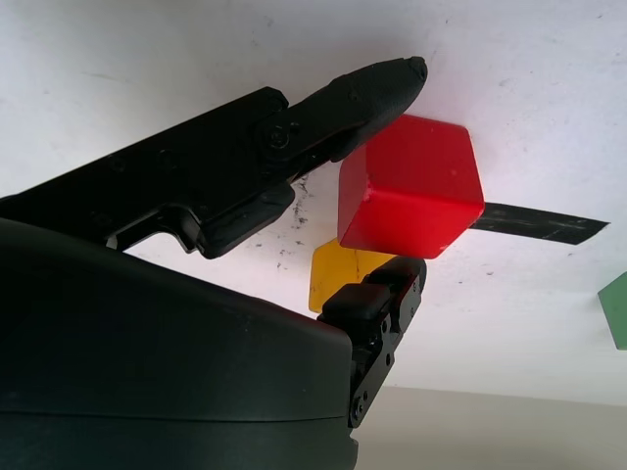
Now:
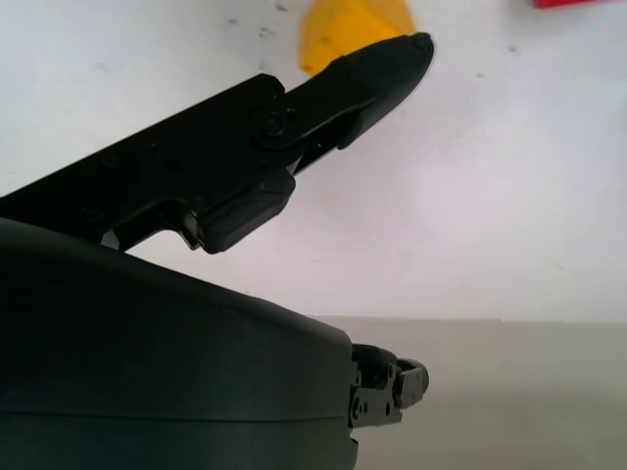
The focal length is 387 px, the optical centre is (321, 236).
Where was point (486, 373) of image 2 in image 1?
[467, 422]
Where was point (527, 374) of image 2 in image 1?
[506, 426]
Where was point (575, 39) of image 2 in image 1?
[550, 273]
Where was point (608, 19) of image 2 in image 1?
[576, 267]
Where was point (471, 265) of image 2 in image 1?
[457, 364]
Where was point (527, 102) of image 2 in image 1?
[509, 295]
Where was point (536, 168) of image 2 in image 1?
[516, 324]
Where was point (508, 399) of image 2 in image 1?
[486, 450]
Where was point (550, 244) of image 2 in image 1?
[528, 359]
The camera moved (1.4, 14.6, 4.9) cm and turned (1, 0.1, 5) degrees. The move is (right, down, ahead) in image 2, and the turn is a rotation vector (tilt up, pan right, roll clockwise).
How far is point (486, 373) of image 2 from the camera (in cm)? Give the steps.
Match in image 1: (467, 422)
Lens distortion: small
Corrected for the turn = (467, 422) rotated by (-1, -0.1, -5) degrees = (484, 417)
Shift in y = 417 - 373 = 44 px
Pixels from centre = 417 - 236 = 181 px
Depth = (focal length * move down - pixels from centre * move ahead) / shift = (387 * 14.6 - 181 * 4.9) / 44 = (5650.2 - 886.9) / 44 = 4763.3 / 44 = 108.3 cm
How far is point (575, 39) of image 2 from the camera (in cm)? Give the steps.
Match in image 1: (550, 273)
Lens distortion: small
Corrected for the turn = (550, 273) rotated by (-1, -0.1, -5) degrees = (552, 260)
Shift in y = 260 - 39 = 221 px
Pixels from centre = 260 - 236 = 24 px
Depth = (focal length * move down - pixels from centre * move ahead) / shift = (387 * 14.6 - 24 * 4.9) / 221 = (5650.2 - 117.6) / 221 = 5532.6 / 221 = 25.0 cm
